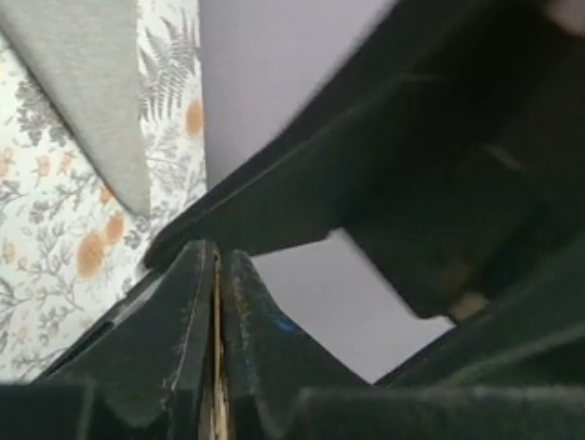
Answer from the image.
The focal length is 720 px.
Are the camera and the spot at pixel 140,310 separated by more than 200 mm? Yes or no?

no

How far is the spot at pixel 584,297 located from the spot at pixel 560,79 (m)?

0.059 m

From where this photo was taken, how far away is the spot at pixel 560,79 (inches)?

7.0 in

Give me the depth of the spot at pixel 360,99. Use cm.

17.4 cm

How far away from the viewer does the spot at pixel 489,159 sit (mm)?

191 mm

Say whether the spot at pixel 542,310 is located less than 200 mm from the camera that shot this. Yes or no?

yes

